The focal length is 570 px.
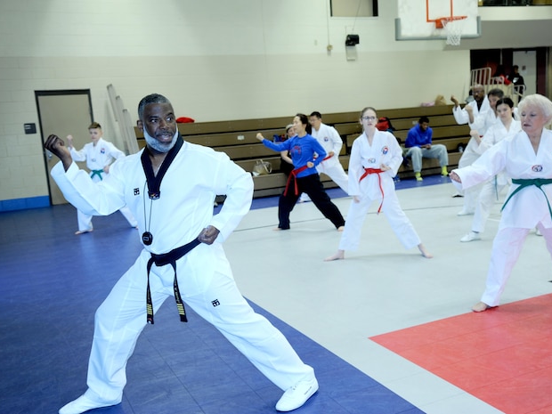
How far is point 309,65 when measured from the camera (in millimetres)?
13946

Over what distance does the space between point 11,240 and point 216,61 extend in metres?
6.54

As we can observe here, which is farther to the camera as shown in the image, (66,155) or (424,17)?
(424,17)

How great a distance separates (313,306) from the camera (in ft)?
14.8

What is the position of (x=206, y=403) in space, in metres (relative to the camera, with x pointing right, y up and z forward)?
(-0.37, -1.05, 3.07)

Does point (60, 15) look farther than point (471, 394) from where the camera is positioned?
Yes

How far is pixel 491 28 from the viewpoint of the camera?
15611 mm

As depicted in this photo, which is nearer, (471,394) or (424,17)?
(471,394)

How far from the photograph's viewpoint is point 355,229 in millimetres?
5796

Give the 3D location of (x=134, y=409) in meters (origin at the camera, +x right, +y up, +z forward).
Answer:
(-0.76, -1.09, 3.08)

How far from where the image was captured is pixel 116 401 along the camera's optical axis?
3104 mm

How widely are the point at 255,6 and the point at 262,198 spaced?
4919 mm

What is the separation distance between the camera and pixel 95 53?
39.8 feet

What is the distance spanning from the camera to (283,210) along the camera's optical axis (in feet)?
25.3

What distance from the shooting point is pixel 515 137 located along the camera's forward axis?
159 inches

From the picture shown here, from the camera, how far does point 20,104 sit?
11.8 meters

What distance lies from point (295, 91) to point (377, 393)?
37.9 feet

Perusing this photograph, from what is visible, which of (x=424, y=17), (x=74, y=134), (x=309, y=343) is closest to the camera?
(x=309, y=343)

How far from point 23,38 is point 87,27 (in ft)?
4.17

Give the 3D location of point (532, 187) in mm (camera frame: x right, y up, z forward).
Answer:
(1834, 140, 4030)

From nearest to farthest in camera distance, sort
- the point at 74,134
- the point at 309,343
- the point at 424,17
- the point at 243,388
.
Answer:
1. the point at 243,388
2. the point at 309,343
3. the point at 424,17
4. the point at 74,134

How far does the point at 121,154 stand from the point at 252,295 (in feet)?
14.0

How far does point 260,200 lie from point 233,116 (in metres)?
3.10
